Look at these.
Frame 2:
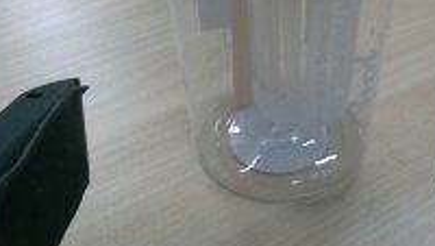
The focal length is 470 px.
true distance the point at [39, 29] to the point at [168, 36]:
8 cm
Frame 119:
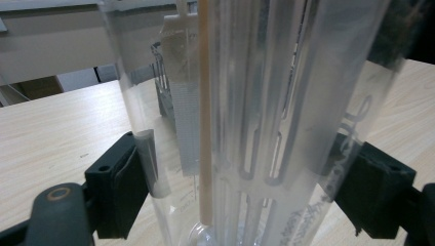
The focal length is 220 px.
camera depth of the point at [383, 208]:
7 cm
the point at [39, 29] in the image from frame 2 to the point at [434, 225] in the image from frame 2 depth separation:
12 cm
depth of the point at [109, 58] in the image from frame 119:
142 cm
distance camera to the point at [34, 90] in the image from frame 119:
156 cm
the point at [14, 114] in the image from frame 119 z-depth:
33 cm
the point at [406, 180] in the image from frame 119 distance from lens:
6 cm
